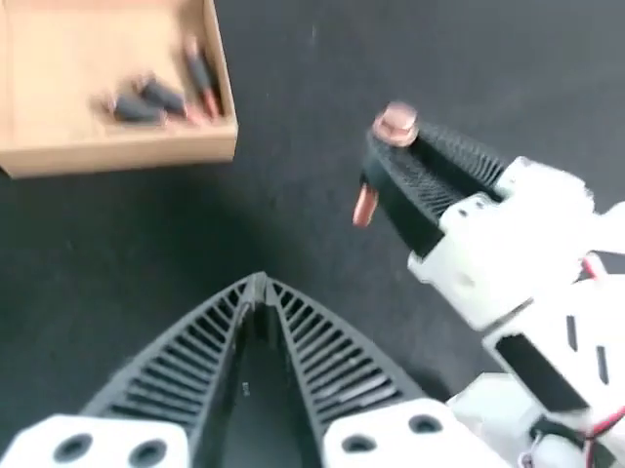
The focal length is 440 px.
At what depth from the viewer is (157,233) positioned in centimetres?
31.4

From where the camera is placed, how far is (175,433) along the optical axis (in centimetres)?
7.3

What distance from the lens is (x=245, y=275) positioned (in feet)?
1.021

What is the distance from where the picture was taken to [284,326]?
0.108 m

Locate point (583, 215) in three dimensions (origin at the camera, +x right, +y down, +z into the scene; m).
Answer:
(0.106, -0.006, 0.173)

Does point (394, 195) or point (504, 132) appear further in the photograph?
point (504, 132)

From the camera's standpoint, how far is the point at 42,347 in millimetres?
275

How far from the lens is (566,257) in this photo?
0.539 ft

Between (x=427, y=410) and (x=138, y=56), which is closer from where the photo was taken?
(x=427, y=410)

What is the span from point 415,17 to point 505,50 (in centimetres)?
9.4

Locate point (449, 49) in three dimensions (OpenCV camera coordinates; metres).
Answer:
(0.130, -0.175, 0.424)

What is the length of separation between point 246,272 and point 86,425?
0.239m

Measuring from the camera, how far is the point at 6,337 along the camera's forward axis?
274 millimetres

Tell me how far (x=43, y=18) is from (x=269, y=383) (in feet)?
1.123

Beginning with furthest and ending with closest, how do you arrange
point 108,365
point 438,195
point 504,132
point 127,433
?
point 504,132
point 108,365
point 438,195
point 127,433

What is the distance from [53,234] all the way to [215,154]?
125 millimetres

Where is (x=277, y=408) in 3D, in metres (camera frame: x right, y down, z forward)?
(-0.023, 0.114, 0.285)

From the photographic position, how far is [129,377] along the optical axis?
0.088 meters

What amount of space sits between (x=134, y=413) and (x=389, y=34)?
41.8 cm

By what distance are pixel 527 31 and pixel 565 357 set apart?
0.401 meters

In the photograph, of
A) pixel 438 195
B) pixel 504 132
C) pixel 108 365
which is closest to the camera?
pixel 438 195

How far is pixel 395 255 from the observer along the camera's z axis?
33.5 centimetres

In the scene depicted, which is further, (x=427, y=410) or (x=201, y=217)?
(x=201, y=217)
